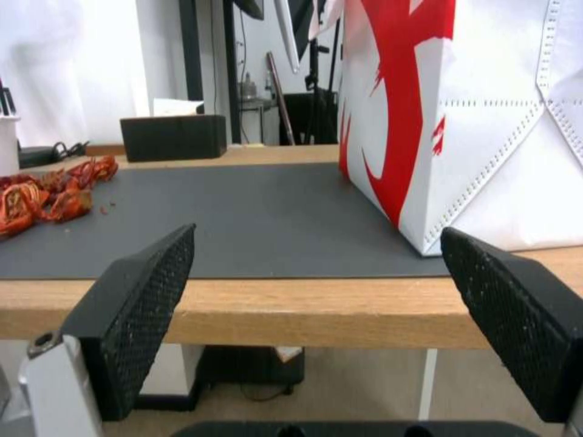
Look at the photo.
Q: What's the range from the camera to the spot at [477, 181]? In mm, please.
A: The depth is 225mm.
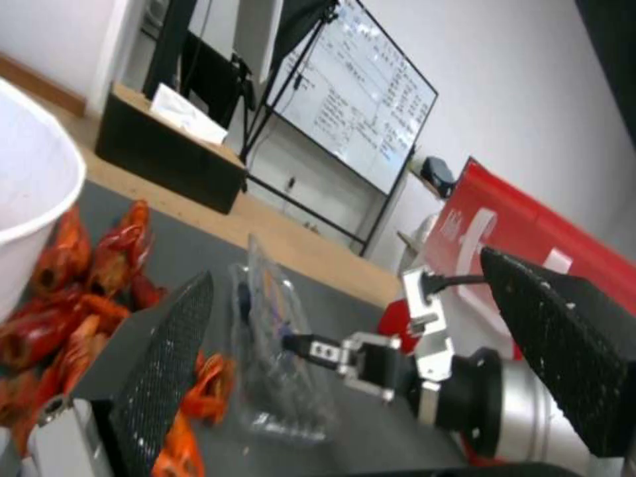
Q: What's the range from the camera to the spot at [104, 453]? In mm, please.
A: The depth is 68mm.
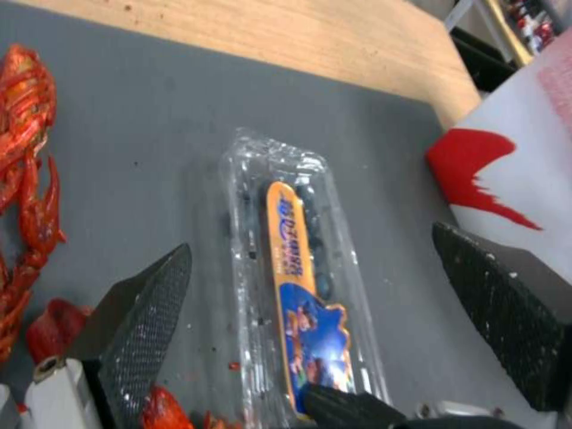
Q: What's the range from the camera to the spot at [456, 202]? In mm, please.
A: The depth is 396mm.
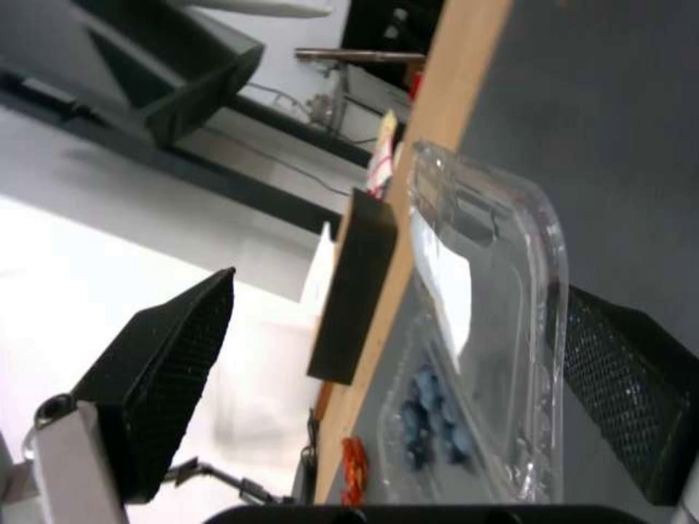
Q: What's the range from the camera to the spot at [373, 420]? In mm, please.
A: The depth is 445mm.
